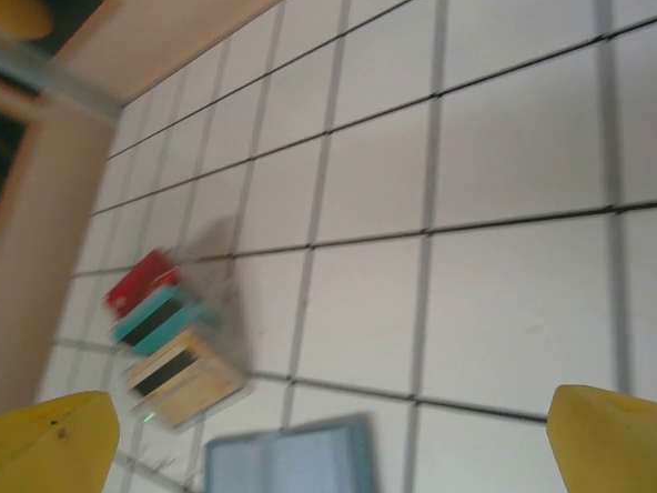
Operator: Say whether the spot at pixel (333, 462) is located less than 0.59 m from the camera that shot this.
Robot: Yep.
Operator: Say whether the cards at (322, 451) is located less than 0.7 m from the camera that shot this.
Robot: Yep.
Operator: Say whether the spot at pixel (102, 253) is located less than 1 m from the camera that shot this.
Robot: Yep.
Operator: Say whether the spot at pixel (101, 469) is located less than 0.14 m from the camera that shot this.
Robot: Yep.
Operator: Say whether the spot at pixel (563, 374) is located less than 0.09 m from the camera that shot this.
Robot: Nope.
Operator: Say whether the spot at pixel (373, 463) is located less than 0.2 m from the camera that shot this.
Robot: Nope.
